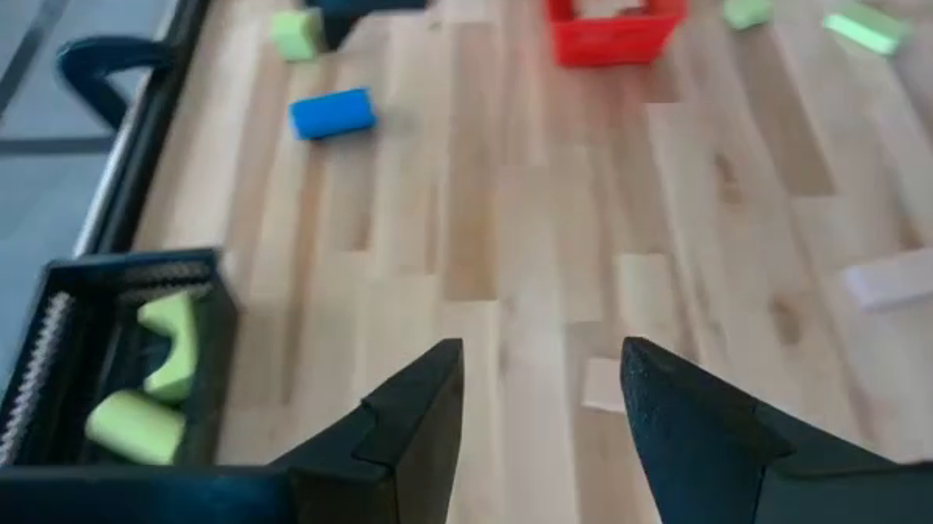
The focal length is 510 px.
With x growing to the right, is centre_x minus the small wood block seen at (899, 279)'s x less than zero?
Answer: yes
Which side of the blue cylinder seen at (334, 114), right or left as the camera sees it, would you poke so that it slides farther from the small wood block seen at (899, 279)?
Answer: right
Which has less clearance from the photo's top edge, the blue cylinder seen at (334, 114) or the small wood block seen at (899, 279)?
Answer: the blue cylinder
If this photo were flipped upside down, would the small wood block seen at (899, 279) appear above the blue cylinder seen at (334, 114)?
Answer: yes
